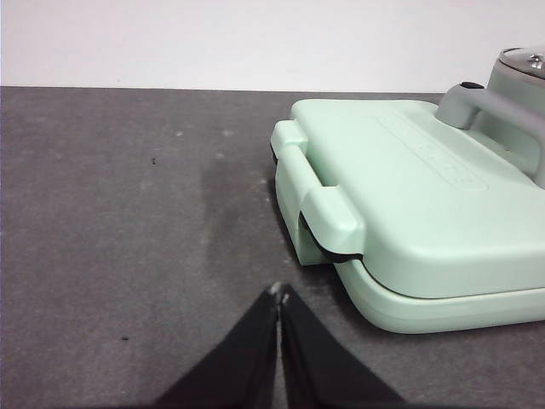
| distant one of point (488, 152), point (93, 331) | point (488, 152) |
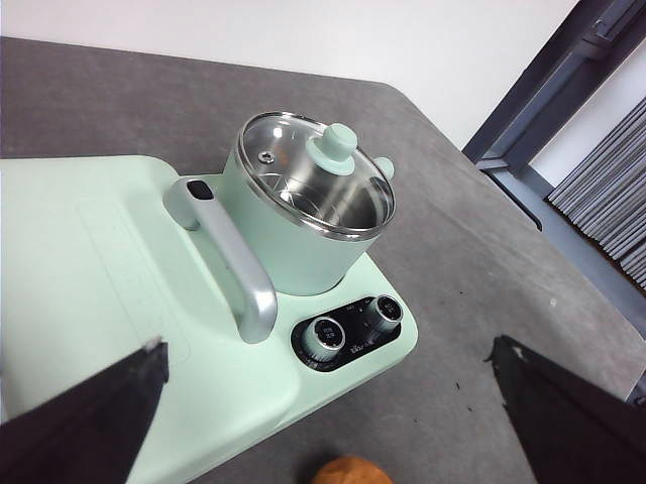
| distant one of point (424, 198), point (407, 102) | point (407, 102) |
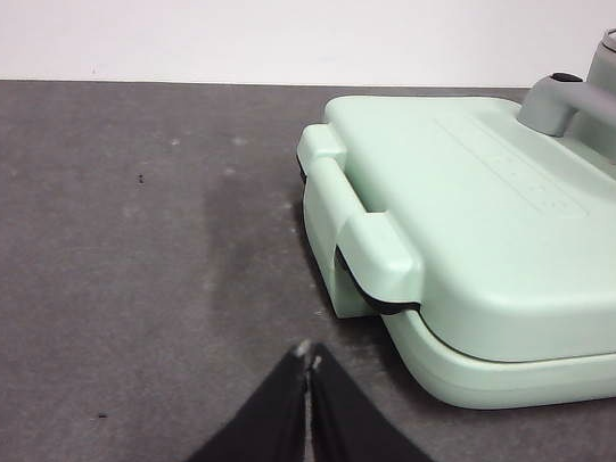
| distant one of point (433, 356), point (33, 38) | point (33, 38) |
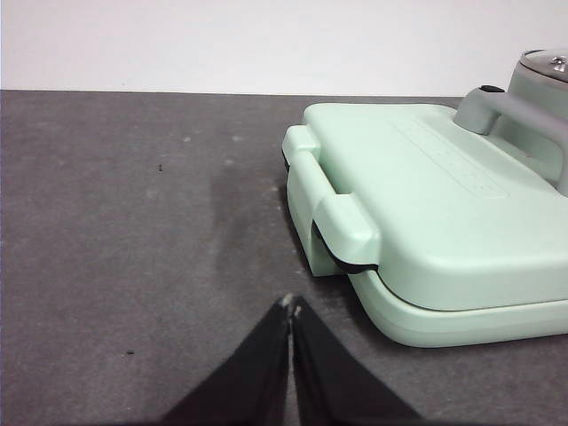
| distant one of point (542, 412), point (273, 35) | point (273, 35) |
